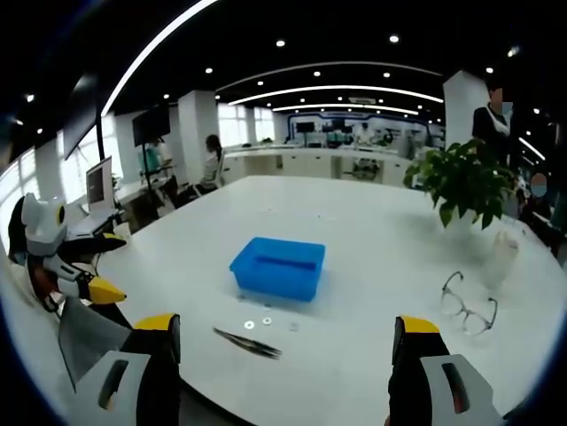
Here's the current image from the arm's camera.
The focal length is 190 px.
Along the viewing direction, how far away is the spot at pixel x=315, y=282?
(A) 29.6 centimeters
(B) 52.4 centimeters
A
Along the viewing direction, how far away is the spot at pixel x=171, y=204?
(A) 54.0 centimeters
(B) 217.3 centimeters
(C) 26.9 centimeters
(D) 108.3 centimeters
B
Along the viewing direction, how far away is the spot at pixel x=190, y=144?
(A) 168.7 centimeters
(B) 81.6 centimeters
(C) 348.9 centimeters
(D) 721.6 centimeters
C
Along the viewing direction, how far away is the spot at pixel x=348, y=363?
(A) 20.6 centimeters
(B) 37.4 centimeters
A
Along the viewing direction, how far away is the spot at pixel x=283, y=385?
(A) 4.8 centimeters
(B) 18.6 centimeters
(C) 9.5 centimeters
B
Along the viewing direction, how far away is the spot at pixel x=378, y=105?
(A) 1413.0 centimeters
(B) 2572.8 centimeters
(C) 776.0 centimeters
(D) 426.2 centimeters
D
